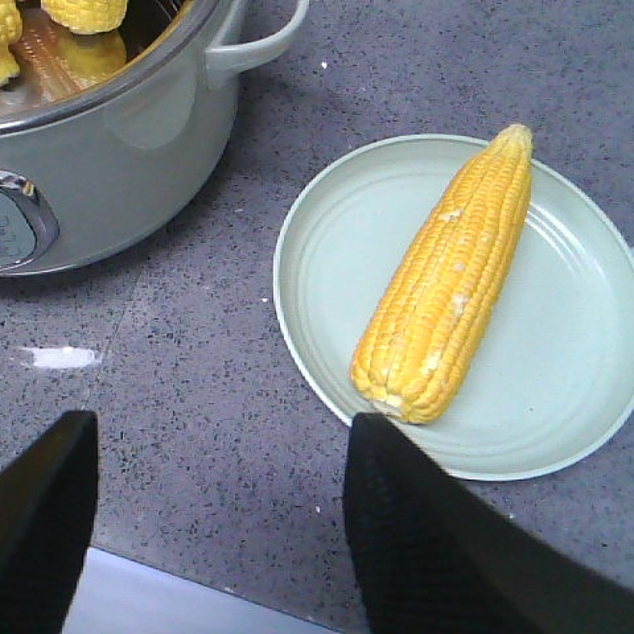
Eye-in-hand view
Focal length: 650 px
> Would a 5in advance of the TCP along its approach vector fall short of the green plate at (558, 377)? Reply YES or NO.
YES
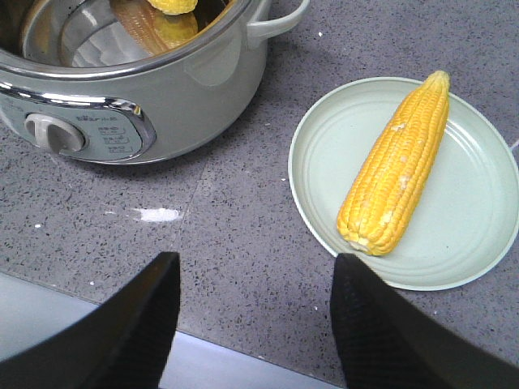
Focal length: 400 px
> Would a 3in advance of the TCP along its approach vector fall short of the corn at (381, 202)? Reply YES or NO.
YES
